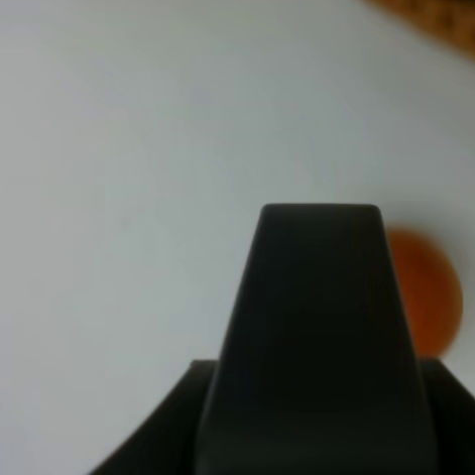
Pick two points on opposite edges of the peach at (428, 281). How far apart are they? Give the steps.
True size ~ 5.9 cm
Opposite edges: (416, 231), (445, 350)
Size in pixels = sqrt((445 - 416)**2 + (350 - 231)**2) = 122 px
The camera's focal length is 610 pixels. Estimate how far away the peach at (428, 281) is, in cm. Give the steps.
Distance from the camera = focal length * true size / size in pixels = 610 * 5.9 / 122 = 29.5 cm
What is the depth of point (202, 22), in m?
0.32
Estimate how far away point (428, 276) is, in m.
0.28
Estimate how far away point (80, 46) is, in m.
0.33
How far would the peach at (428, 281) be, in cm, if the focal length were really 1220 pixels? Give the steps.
Distance from the camera = focal length * true size / size in pixels = 1220 * 5.9 / 122 = 59.0 cm
